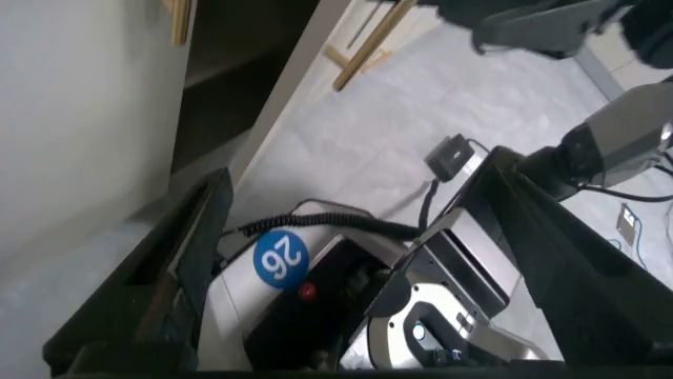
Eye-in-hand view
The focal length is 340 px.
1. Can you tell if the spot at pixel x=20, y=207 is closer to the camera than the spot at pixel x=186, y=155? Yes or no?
Yes.
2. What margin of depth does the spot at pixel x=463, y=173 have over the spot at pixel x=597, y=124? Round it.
84 centimeters.
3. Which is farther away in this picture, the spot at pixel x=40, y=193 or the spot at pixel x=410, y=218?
The spot at pixel x=410, y=218.
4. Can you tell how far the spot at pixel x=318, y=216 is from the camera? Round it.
65 centimeters.
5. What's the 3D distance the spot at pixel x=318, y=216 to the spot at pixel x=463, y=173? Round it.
84 centimeters.
